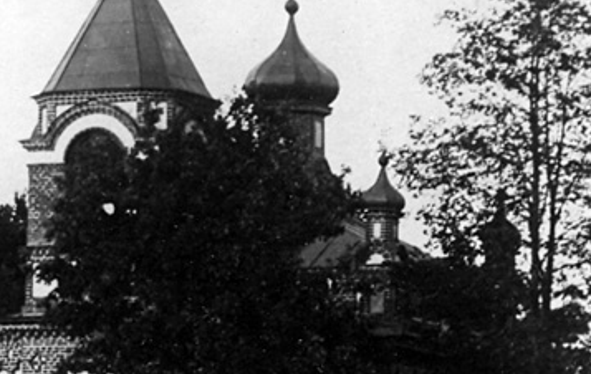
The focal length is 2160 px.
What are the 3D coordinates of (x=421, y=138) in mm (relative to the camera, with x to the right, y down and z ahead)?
(2164, -839, 37582)

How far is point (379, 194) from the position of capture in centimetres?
4906

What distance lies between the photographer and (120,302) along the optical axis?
114 feet

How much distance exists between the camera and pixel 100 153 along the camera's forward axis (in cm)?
3709

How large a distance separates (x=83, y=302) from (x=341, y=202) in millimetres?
4662

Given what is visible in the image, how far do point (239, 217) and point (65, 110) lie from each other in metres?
10.1

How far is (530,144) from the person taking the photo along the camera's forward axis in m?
37.0

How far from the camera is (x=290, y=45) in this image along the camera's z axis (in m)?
52.4

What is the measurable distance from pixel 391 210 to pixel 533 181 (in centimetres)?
1245

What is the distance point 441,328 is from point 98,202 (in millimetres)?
7852

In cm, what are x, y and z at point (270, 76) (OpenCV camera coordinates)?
(-60, -265, 5220)

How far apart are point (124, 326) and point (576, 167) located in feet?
27.0

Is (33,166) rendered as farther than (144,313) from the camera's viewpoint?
Yes

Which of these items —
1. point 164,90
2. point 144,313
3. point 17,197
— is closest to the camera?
point 144,313

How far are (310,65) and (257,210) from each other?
58.9 feet

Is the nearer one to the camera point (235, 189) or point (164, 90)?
point (235, 189)

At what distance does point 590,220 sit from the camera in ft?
120

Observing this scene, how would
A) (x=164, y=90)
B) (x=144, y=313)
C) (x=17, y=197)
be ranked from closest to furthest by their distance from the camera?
(x=144, y=313) → (x=164, y=90) → (x=17, y=197)

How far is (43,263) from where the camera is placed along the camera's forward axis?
118 ft

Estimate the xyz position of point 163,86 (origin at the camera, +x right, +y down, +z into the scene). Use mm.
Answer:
(-2668, -2020, 43614)

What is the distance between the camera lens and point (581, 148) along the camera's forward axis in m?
36.8

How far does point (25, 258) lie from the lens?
4319cm
